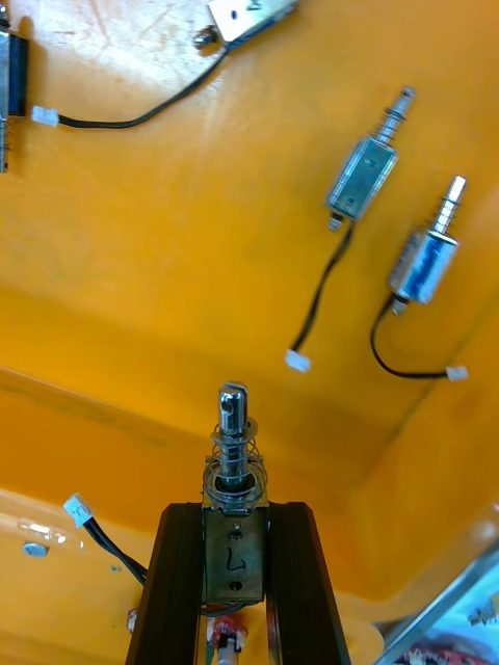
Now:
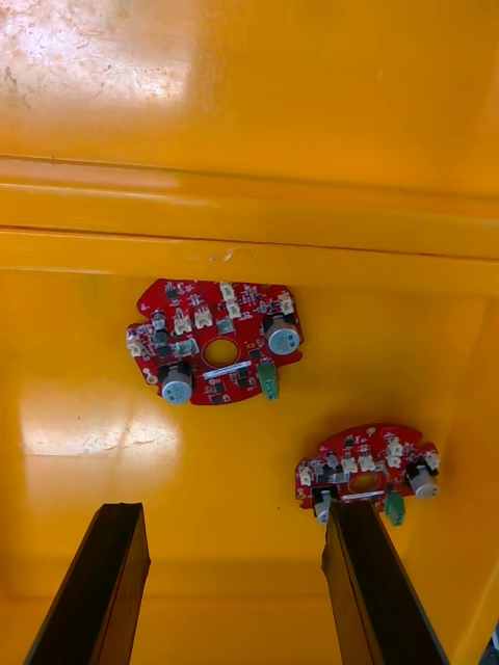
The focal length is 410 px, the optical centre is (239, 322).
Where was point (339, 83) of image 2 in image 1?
[225, 379]
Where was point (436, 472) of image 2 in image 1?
[239, 650]
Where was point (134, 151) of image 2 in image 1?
[44, 375]
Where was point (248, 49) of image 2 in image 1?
[154, 337]
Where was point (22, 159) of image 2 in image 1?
out of view
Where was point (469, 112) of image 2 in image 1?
[328, 426]
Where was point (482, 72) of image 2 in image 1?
[345, 405]
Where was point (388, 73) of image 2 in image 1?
[267, 384]
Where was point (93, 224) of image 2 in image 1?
out of view
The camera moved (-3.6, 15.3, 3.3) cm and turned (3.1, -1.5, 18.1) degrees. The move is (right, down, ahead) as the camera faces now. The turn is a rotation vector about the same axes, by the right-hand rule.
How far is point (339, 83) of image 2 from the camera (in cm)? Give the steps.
In image 1: (225, 379)
Lens distortion: small
Without the rotation = (225, 379) rotated by (-3.1, 1.5, -18.1) degrees = (258, 401)
Disparity in y = 401 - 83 = 318 px
Pixels from centre = 401 - 322 = 79 px
Depth = (focal length * move down - pixels from centre * move ahead) / disparity = (410 * 15.3 - 79 * 3.3) / 318 = (6273 - 260.7) / 318 = 6012.3 / 318 = 18.9 cm
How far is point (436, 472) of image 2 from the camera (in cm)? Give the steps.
In image 1: (239, 650)
Lens distortion: too large to triangulate
Depth by eye ≈ 25.4 cm
